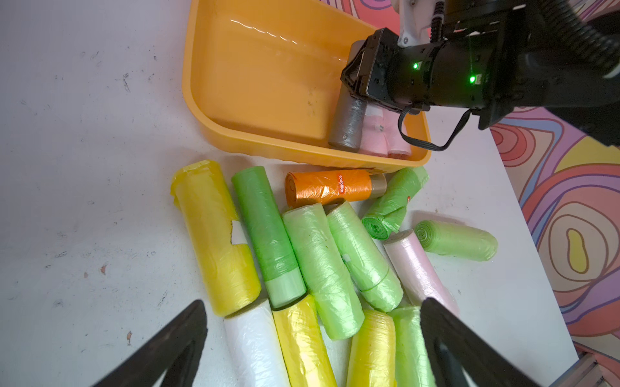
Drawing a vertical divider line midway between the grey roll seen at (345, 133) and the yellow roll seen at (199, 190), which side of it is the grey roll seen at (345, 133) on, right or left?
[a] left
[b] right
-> [b] right
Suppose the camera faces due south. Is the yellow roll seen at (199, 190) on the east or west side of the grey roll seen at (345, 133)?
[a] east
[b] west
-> [a] east
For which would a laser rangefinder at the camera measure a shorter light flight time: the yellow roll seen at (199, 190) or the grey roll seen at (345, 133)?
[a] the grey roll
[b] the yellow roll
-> [b] the yellow roll
